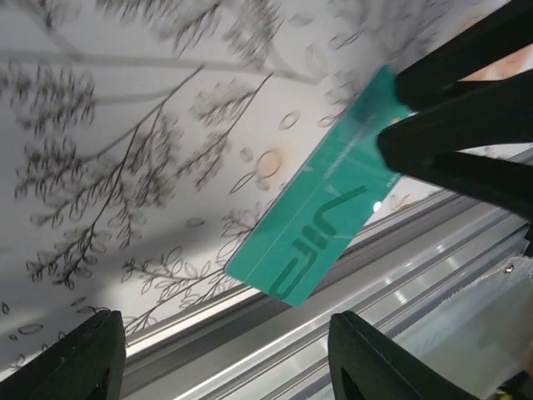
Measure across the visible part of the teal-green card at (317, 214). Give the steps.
True size ≈ 8.4 cm
Endpoints: (260, 289), (402, 105)
Size in pixels = sqrt((402 - 260)^2 + (289 - 105)^2) = 232 px
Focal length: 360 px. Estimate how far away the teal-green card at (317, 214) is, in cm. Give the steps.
Distance = focal length * true size / size in pixels = 360 * 8.4 / 232 = 13.0 cm
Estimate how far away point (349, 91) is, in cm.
11.2
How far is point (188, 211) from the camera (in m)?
0.100
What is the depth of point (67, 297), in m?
0.092
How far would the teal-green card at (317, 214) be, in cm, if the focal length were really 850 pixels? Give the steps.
Distance = focal length * true size / size in pixels = 850 * 8.4 / 232 = 30.8 cm
